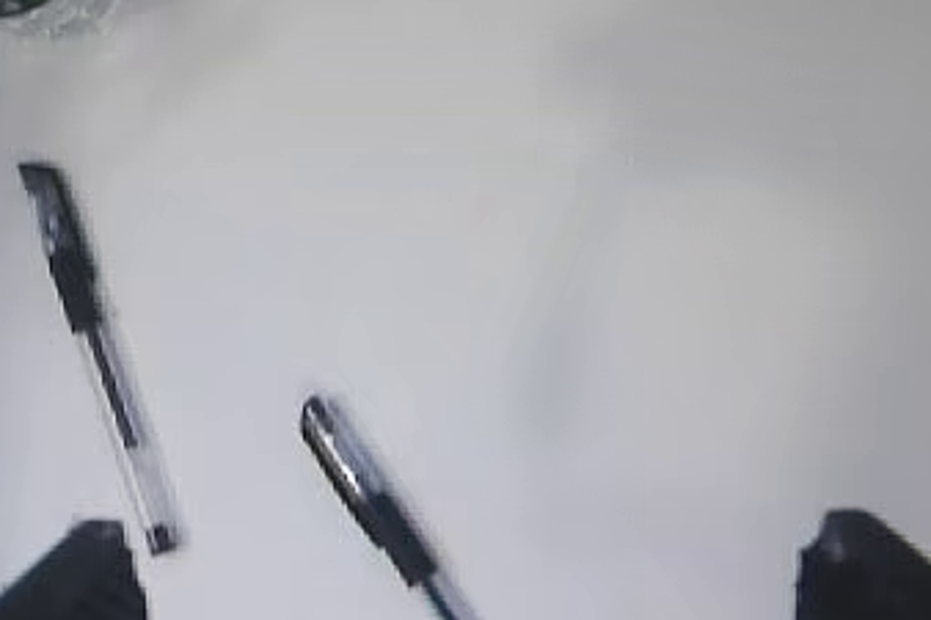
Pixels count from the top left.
(1) Can you see if the pen @ (348,467) is left of the fingertips?
[A] No
[B] Yes
Solution: [B]
(2) Robot self-check: advance 20 centimeters in gripper direction; still short of the pen @ (348,467)?
[A] Yes
[B] No
Solution: [A]
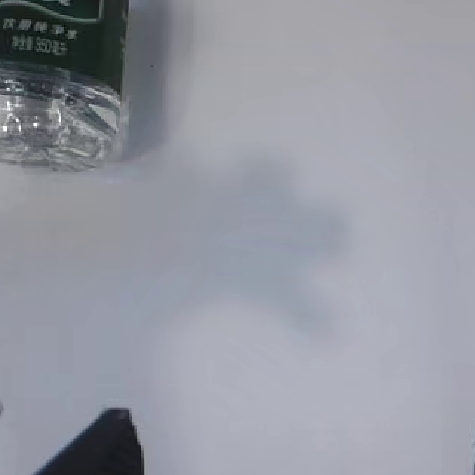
(3) Can you see if the bottle @ (48,6) is left of the fingertips?
[A] No
[B] Yes
Solution: [B]
(4) Robot self-check: advance 10 centimeters in gripper direction; still short of the bottle @ (48,6)?
[A] Yes
[B] No
Solution: [A]
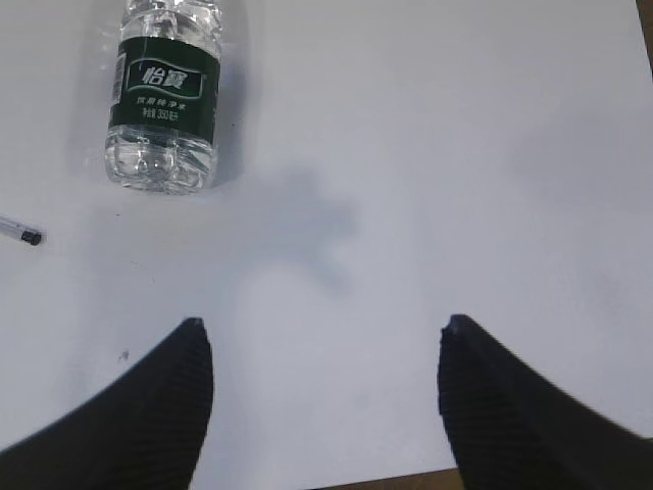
(5) Can you see if the pen @ (12,229) is left of the fingertips?
[A] Yes
[B] No
Solution: [A]
(6) Robot self-check: advance 25 centimeters in gripper direction; still short of the bottle @ (159,148)?
[A] No
[B] Yes
Solution: [A]
